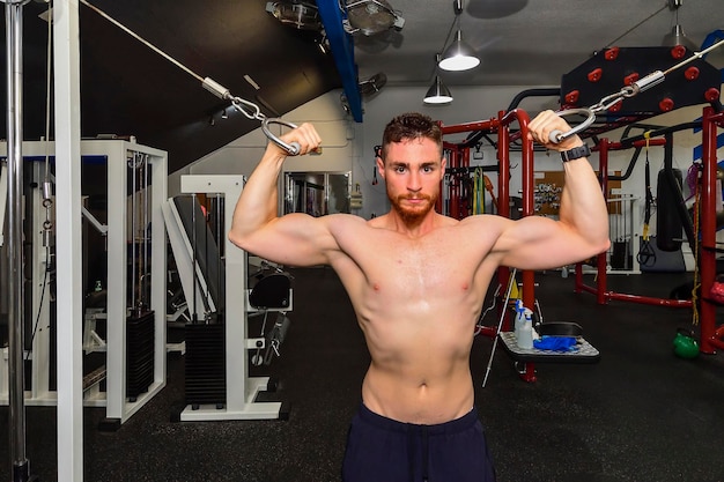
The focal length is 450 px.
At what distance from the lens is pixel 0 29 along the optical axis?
2166mm

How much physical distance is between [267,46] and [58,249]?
3768 millimetres

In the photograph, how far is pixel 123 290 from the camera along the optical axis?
6.90 feet

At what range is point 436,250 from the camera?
1033 millimetres

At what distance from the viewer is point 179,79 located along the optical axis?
396 centimetres

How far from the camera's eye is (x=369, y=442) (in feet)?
3.36

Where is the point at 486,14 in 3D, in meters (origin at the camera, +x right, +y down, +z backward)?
(1.25, -2.28, -4.54)

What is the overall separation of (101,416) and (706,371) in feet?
11.1

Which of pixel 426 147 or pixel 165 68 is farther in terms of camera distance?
pixel 165 68

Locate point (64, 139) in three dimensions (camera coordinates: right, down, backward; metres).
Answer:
(-0.77, -0.26, -1.17)

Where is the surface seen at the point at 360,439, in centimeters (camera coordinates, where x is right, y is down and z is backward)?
(0, 46, -104)

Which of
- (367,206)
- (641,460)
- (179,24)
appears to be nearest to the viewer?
(641,460)

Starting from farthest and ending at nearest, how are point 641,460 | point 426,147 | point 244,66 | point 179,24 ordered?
point 244,66
point 179,24
point 641,460
point 426,147

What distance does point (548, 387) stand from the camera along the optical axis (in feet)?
8.25

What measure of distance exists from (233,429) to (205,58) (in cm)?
310

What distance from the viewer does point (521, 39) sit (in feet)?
17.4

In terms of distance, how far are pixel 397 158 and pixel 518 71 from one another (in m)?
6.26

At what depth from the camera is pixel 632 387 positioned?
2.50 m

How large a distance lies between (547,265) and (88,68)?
315 cm

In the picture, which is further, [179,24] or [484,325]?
[484,325]

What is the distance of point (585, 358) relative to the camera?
2.09 meters

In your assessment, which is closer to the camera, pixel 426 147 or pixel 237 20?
pixel 426 147

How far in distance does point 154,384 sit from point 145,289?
1.73ft
